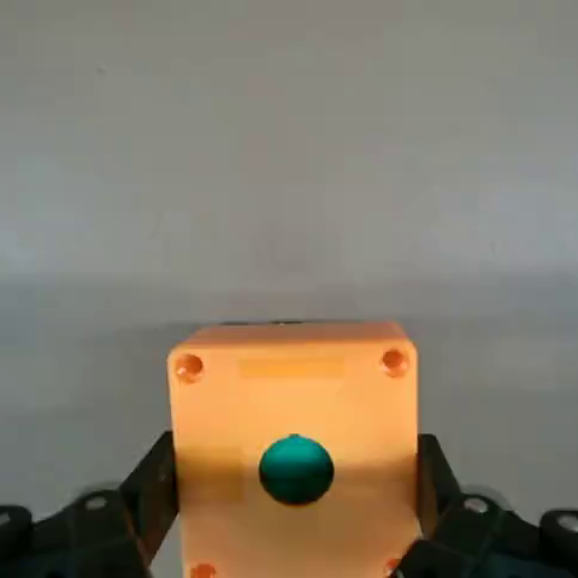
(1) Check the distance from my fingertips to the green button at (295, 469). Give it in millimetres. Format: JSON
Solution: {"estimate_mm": 16}
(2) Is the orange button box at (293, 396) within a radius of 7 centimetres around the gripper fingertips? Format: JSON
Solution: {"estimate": true}
